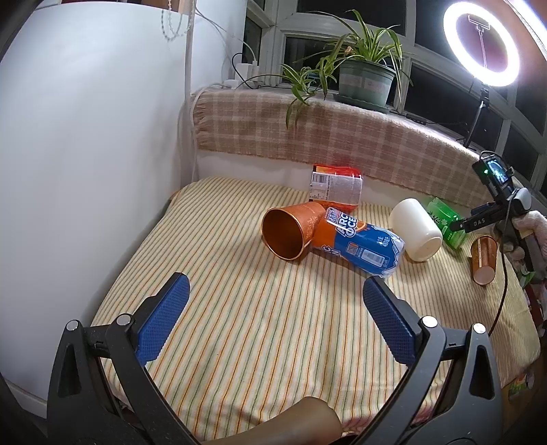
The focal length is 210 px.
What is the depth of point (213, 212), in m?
0.367
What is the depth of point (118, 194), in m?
0.277
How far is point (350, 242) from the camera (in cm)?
26.2
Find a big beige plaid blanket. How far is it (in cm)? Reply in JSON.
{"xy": [342, 137], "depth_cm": 37.3}
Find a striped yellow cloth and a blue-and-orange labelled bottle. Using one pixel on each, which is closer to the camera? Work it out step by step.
Striped yellow cloth: pixel (239, 325), depth ≈ 20.7 cm
Blue-and-orange labelled bottle: pixel (362, 243), depth ≈ 25.4 cm
Compare the depths: 20.7 < 25.4
Closer to the camera: striped yellow cloth
